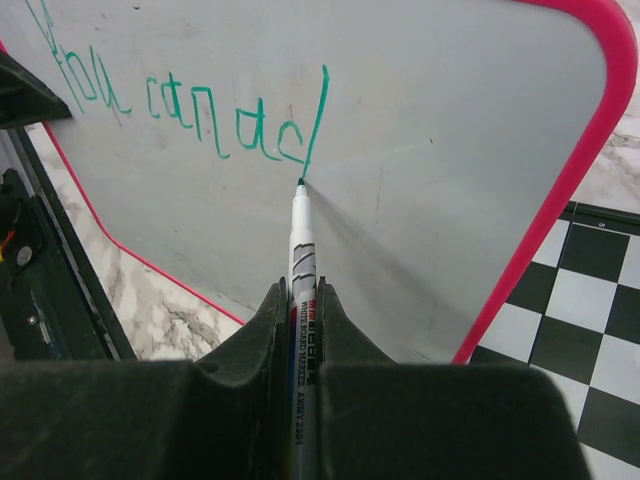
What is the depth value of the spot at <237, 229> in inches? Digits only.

9.8

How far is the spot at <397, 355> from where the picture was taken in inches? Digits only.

9.3

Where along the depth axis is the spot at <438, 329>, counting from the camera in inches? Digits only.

7.9

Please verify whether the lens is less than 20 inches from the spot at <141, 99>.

yep

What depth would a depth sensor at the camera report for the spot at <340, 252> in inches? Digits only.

8.1

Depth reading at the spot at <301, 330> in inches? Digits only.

4.5

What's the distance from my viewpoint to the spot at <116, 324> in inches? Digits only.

18.2

